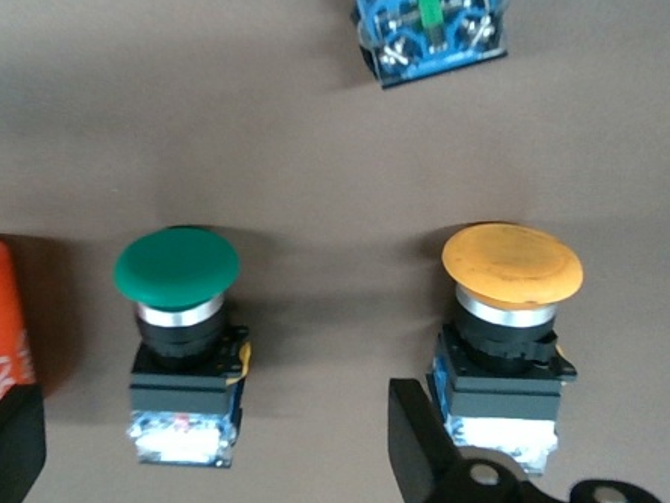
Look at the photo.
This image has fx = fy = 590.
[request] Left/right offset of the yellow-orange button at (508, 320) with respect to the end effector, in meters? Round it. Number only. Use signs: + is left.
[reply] -0.08
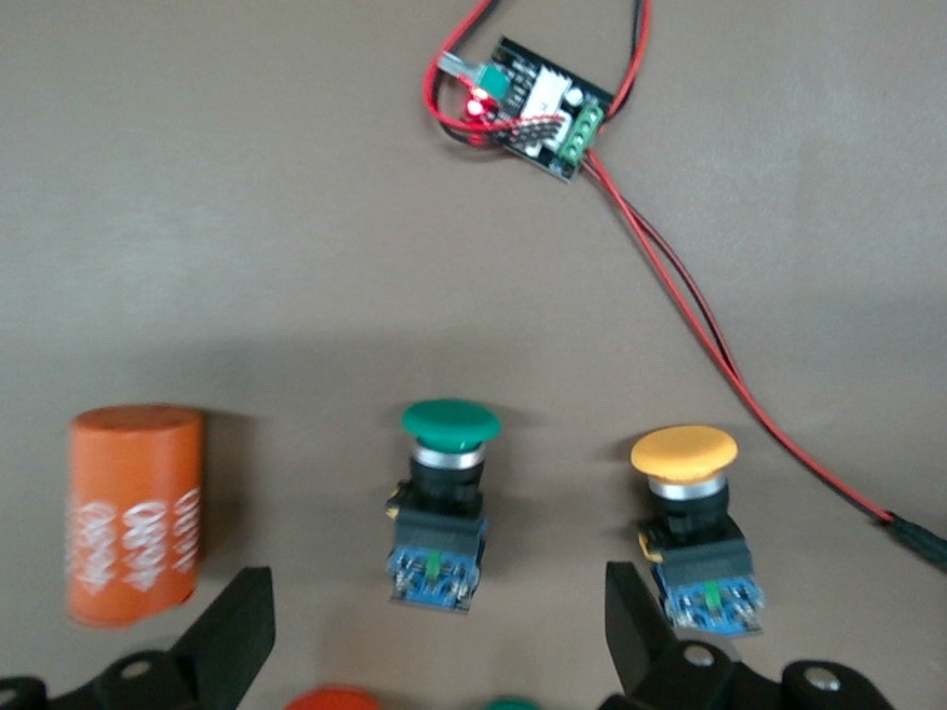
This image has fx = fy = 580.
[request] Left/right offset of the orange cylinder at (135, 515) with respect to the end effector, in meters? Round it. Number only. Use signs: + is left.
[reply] 0.12
